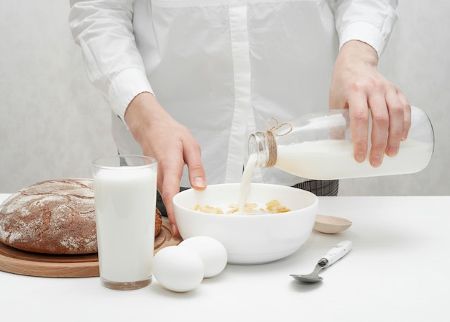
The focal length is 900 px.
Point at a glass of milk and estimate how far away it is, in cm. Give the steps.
Position in the image: (124, 218)
Edge pixels: (124, 155), (126, 289)
Size in the image = √((126 - 124)² + (289 - 155)²) = 134 px
True size ≈ 13.7 cm
Depth = focal length × true size / size in the image = 900 × 13.7 / 134 = 92.0 cm
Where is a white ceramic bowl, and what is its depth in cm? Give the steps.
Position in the image: (249, 226)
Edge pixels: (175, 215), (313, 226)
Size in the image = √((313 - 175)² + (226 - 215)²) = 138 px
True size ≈ 15.1 cm
Depth = focal length × true size / size in the image = 900 × 15.1 / 138 = 98.5 cm
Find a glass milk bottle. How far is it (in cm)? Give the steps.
Position in the image: (336, 148)
Edge pixels: (249, 146), (432, 148)
Size in the image = √((432 - 249)² + (148 - 146)²) = 183 px
True size ≈ 21.5 cm
Depth = focal length × true size / size in the image = 900 × 21.5 / 183 = 105.7 cm
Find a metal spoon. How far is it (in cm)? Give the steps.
Position in the image: (325, 261)
Edge pixels: (302, 281), (351, 241)
Size in the image = √((351 - 302)² + (281 - 241)²) = 63 px
True size ≈ 7.0 cm
Depth = focal length × true size / size in the image = 900 × 7.0 / 63 = 100.0 cm
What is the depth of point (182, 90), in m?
1.369
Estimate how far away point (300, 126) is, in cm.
106.8
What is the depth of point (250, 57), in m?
1.345
